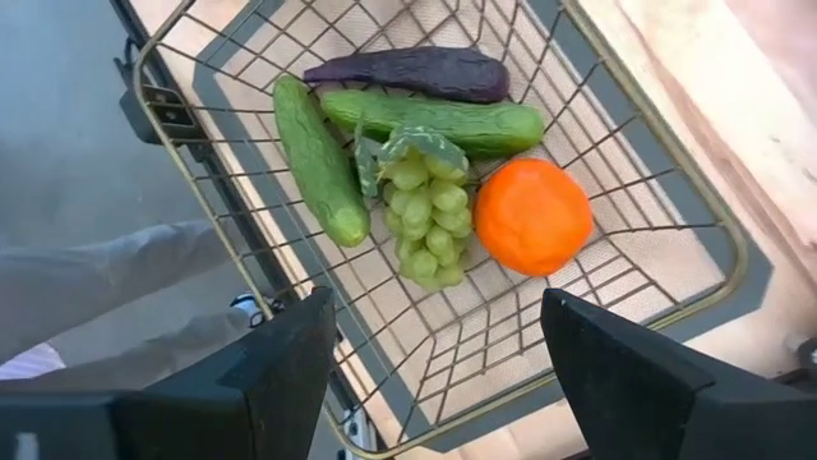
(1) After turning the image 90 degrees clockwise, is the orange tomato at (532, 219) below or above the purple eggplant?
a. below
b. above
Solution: a
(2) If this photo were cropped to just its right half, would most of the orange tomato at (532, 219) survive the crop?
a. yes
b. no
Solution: a
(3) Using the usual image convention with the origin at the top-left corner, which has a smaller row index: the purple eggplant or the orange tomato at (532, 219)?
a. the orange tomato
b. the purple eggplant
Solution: b
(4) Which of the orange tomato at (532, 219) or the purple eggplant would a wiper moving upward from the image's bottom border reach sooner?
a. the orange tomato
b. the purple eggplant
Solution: a
